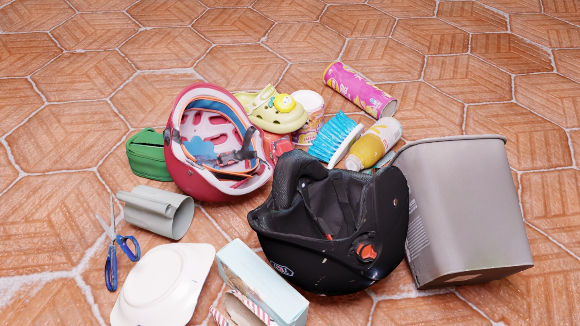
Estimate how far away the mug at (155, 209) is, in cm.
76.4
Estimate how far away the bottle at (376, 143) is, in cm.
94.1
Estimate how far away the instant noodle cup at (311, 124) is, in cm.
98.9
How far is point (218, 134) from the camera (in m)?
0.76
